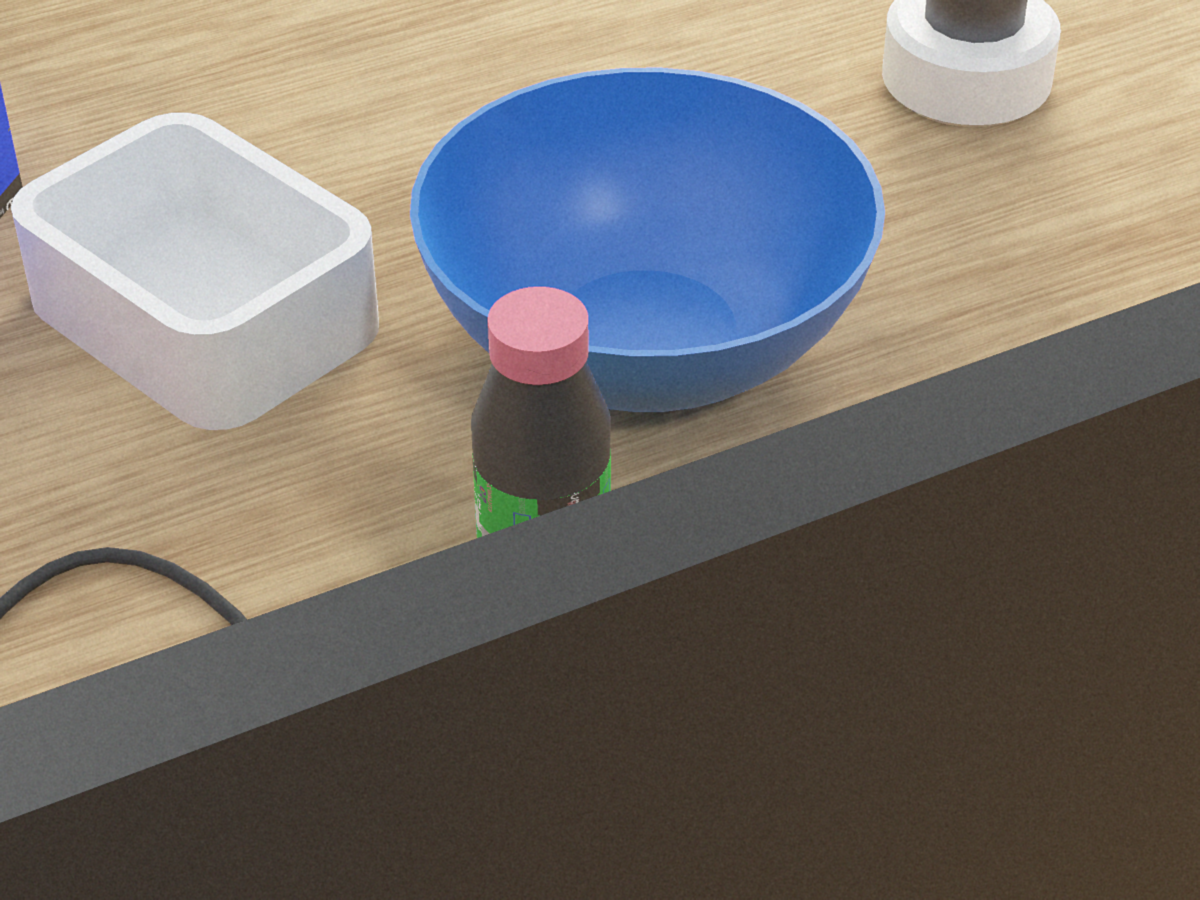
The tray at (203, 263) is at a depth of 926 millimeters.
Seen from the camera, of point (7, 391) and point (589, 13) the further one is point (589, 13).
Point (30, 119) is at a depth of 1004 millimeters.
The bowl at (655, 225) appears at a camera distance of 929 millimeters.
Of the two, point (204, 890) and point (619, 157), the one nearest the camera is point (204, 890).
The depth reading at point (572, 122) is 919 millimeters.
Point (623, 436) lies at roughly 856 millimeters from the camera.
